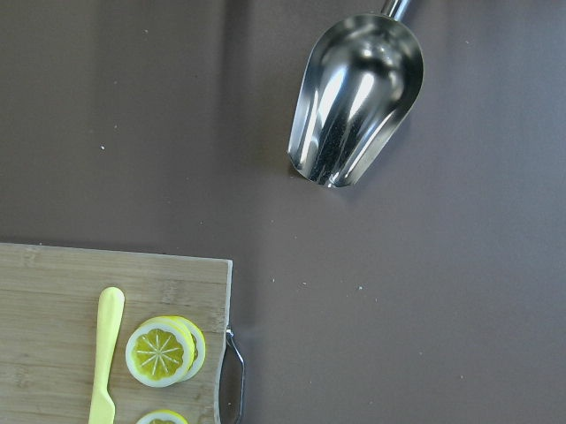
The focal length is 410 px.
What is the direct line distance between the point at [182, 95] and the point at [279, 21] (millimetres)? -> About 115 millimetres.
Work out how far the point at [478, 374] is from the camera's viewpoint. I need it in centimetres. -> Its depth is about 37 centimetres.
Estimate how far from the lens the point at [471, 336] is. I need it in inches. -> 15 inches, roughly.
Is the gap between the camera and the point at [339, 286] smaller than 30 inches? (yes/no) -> yes
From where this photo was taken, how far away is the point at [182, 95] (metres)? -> I'd say 0.39 metres.
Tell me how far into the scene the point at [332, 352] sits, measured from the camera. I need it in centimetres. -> 38 centimetres from the camera.
